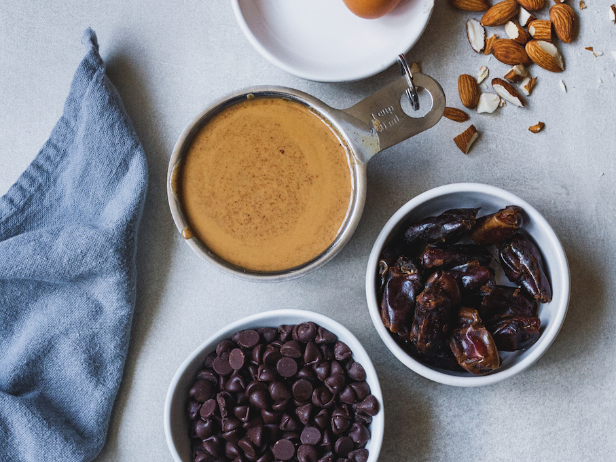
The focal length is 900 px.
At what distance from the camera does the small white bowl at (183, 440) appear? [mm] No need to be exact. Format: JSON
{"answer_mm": 438}

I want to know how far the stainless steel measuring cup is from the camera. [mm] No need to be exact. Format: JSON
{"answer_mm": 432}

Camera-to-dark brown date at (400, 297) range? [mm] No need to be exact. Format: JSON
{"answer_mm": 421}

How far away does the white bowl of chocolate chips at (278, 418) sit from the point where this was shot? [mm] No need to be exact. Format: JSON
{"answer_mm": 435}

